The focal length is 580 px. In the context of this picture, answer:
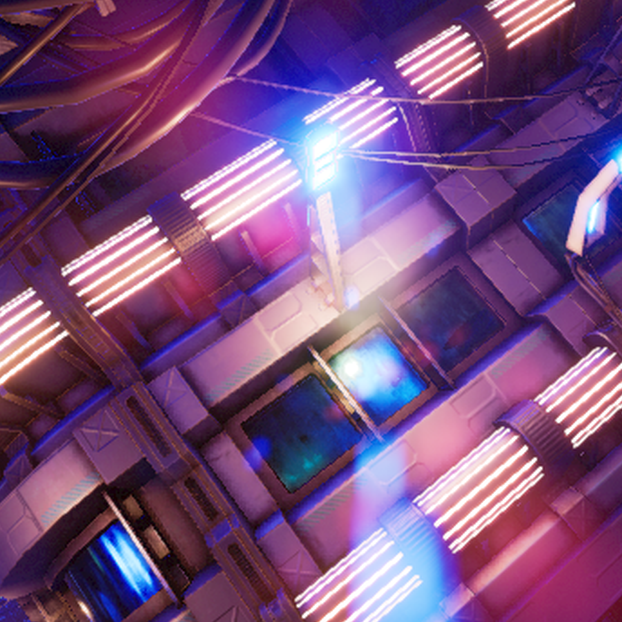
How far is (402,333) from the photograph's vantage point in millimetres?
7805

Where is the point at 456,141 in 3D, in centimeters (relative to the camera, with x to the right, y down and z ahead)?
(222, -253, 870)

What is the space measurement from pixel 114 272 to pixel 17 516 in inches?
124

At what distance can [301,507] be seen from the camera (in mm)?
7021

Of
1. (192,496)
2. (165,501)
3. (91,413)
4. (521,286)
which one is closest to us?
(192,496)

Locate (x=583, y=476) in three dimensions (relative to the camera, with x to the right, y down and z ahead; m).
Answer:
(3.57, 2.18, 7.21)

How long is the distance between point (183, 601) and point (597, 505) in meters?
5.07

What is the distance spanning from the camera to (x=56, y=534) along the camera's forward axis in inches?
281

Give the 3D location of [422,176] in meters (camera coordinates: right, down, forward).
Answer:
(1.62, -1.91, 8.28)

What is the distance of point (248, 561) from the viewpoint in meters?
6.24

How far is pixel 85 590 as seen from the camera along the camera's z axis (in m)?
7.91

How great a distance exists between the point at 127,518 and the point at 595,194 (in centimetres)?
614

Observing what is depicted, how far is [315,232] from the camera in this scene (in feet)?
20.7

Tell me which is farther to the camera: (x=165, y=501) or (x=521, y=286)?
(x=521, y=286)

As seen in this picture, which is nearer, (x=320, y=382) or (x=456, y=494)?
(x=456, y=494)

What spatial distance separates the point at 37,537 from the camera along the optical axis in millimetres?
7004

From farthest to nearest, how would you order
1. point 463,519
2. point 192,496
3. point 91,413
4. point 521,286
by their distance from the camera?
point 521,286, point 91,413, point 192,496, point 463,519

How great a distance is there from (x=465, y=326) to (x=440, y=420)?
1.69 metres

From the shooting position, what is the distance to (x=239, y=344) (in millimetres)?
7337

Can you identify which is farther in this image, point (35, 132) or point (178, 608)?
point (35, 132)

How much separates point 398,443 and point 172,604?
326 centimetres

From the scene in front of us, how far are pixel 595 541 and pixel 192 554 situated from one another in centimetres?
479

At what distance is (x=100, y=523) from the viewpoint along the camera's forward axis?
7298 millimetres
